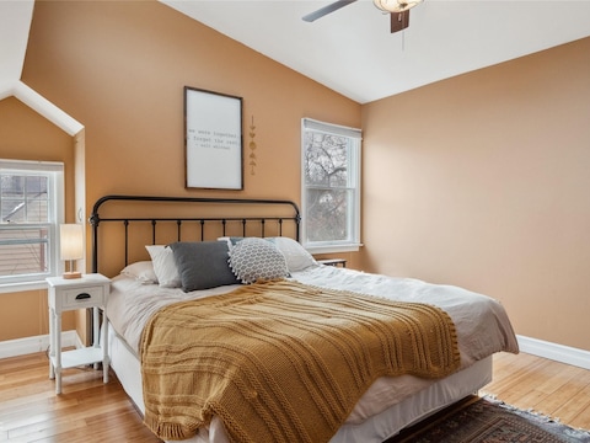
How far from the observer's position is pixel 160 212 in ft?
11.1

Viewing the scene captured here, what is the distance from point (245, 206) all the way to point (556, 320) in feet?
9.31

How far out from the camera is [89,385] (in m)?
2.66

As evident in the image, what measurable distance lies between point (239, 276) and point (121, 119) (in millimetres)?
1609

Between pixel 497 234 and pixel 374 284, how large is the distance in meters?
1.60

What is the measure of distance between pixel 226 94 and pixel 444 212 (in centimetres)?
243

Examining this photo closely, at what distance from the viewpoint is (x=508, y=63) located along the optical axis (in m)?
3.59

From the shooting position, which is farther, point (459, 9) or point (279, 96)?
point (279, 96)

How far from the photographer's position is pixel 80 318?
10.8 ft

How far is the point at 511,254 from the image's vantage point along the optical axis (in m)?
3.63

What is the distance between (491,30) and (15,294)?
4.36 meters

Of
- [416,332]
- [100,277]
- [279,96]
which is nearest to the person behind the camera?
[416,332]

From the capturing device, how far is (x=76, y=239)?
276 cm

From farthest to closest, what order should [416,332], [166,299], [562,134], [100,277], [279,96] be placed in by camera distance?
1. [279,96]
2. [562,134]
3. [100,277]
4. [166,299]
5. [416,332]

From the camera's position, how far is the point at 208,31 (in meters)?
3.63

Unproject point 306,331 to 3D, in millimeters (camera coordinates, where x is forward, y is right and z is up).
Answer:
(1718, 47, -473)

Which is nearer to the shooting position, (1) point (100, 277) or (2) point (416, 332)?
(2) point (416, 332)

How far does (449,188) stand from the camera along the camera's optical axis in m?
4.04

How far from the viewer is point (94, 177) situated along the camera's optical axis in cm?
304

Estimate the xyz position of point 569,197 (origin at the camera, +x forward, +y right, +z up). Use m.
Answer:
(3.29, 2.17, 0.19)

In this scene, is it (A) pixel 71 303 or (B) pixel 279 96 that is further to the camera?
(B) pixel 279 96

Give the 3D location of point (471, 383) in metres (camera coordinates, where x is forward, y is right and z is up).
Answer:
(2.43, 1.04, -0.96)

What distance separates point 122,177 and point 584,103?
12.1ft
